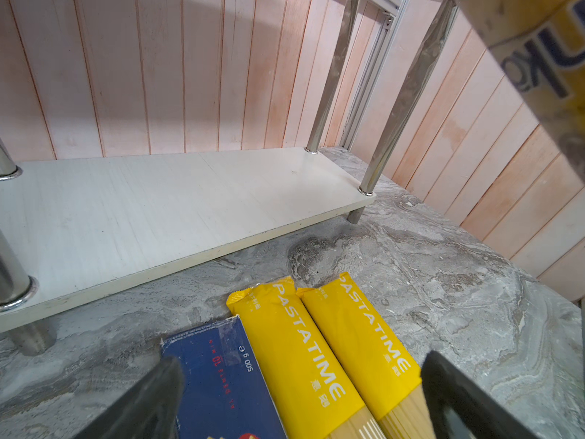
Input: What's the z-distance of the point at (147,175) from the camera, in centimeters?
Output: It's about 32.7 cm away.
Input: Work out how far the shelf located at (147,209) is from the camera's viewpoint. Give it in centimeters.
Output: I'd estimate 28.1 cm.
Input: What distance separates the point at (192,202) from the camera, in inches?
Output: About 12.2 in.
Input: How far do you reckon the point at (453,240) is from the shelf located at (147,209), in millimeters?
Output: roughly 608 mm
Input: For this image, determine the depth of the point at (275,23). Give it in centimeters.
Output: Maybe 53.9 cm.
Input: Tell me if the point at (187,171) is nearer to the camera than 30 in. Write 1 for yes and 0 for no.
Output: 1
